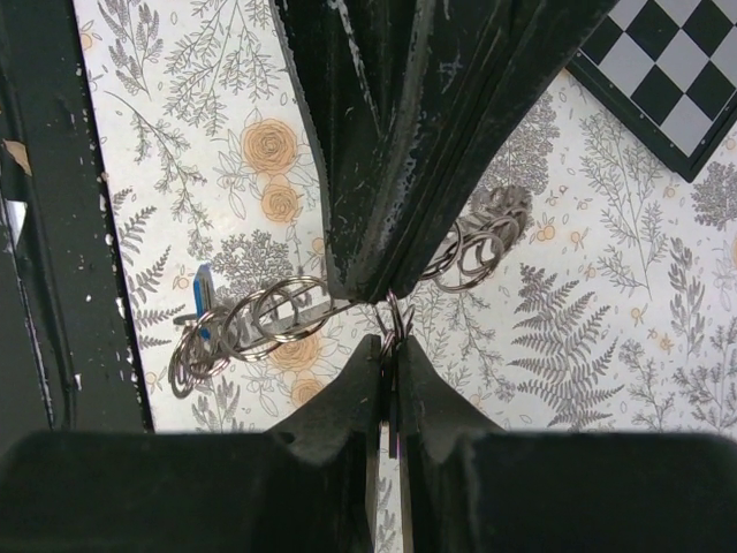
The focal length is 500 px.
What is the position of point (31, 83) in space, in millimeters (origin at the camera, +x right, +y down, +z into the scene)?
(-225, -129, 342)

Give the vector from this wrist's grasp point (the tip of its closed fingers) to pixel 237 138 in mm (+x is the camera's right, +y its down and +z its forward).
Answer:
(-100, -119, 214)

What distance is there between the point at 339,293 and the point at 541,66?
6.1 centimetres

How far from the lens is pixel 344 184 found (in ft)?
0.362

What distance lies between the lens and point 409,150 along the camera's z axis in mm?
90

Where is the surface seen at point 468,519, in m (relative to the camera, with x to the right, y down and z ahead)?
(0.006, 0.015, 0.030)

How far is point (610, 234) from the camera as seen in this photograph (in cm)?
40.9

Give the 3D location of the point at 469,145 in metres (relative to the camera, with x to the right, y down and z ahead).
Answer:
(0.019, -0.025, 0.094)

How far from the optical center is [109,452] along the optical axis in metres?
0.034

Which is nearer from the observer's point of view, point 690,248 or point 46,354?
point 46,354

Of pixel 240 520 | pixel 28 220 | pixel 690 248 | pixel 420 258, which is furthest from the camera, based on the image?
pixel 690 248

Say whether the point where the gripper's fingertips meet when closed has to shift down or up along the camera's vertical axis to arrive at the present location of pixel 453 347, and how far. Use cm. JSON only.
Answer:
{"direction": "down", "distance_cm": 3.7}

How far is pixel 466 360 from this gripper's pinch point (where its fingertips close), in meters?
0.266

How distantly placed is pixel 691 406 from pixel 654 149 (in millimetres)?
233

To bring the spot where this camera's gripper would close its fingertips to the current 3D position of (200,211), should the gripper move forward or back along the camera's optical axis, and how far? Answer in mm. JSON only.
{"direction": "forward", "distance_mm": 214}

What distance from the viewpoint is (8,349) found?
350mm

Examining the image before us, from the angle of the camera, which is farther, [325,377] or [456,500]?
[325,377]

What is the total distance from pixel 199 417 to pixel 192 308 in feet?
0.269

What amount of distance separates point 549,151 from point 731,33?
17.7 centimetres

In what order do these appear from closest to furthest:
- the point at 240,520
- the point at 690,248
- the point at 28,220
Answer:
the point at 240,520 < the point at 28,220 < the point at 690,248

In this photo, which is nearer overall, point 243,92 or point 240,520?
point 240,520

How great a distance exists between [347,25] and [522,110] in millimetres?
42

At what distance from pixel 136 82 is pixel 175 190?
0.077 meters

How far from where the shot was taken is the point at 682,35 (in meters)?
0.382

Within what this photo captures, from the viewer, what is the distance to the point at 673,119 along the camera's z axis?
38.7 centimetres

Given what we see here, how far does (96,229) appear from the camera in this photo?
354 mm

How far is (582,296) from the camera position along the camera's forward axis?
0.410m
